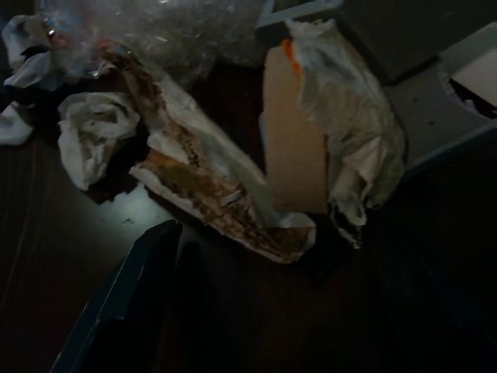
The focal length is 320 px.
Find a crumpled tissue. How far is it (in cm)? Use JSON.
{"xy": [93, 136], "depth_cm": 13.0}
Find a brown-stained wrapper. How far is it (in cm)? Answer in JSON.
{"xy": [217, 202], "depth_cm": 10.7}
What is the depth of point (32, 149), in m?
0.16
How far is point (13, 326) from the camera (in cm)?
10.8
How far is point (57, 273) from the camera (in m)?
0.12
